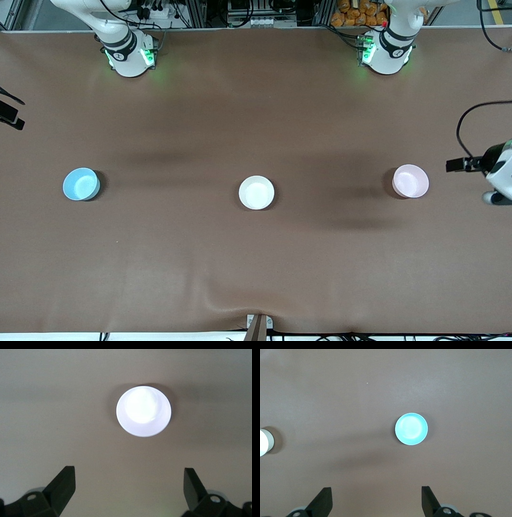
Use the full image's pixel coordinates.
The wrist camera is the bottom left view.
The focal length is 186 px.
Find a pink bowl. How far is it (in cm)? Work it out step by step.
Pixel: (144, 411)
Endpoints: (124, 392), (162, 430)
Apparent size = sqrt((162 - 124)^2 + (430 - 392)^2) = 54 px
Physical size ≈ 12.0 cm
Depth = focal length * physical size / apparent size = 186 * 12.0 / 54 = 41.3 cm
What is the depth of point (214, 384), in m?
0.413
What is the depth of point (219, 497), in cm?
10.7
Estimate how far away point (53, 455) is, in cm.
49.8
